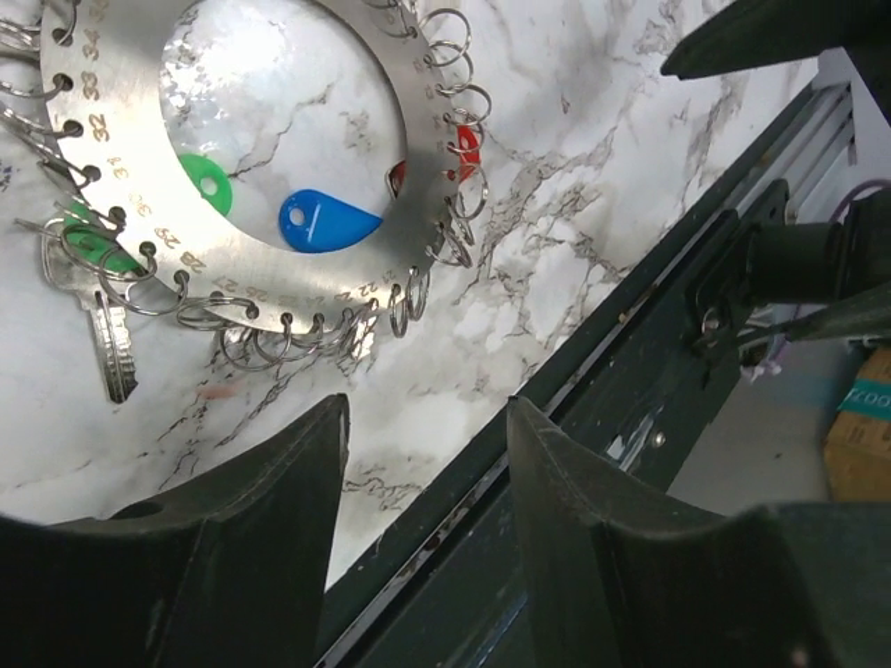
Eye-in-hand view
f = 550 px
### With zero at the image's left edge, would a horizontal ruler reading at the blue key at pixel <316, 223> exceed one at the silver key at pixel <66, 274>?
yes

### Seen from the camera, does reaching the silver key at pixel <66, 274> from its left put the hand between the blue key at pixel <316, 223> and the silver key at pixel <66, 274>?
no

